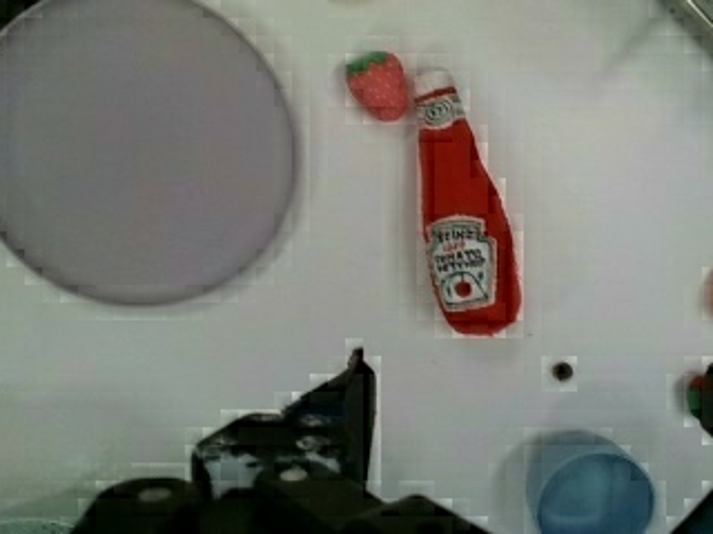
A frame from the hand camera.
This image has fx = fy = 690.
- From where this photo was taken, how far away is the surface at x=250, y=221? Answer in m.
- around 0.506 m
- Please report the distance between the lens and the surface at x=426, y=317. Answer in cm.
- around 50.5 cm
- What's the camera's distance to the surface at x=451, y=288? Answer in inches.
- around 18.3 in
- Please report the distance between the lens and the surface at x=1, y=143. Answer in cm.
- around 50.5 cm
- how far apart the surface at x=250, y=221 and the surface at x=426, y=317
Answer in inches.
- around 5.8 in
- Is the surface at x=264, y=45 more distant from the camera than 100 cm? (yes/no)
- no
